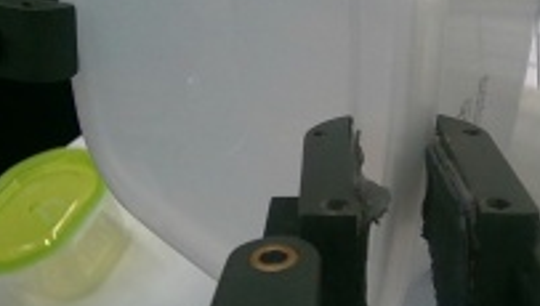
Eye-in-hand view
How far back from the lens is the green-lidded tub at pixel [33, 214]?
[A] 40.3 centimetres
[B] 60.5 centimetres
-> A
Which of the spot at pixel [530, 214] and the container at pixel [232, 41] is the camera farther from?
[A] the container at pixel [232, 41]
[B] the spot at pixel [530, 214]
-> A
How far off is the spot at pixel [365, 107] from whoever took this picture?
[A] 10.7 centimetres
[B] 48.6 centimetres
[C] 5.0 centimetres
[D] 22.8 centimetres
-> A
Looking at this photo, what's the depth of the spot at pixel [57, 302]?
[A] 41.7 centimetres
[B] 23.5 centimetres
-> A
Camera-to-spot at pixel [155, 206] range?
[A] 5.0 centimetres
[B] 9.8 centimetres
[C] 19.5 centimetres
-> C
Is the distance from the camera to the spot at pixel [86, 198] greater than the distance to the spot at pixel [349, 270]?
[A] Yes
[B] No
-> A
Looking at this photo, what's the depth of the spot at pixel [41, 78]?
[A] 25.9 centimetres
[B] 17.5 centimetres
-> B
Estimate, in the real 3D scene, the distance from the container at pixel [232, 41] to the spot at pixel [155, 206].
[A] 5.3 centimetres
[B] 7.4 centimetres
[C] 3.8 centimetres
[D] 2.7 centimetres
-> B
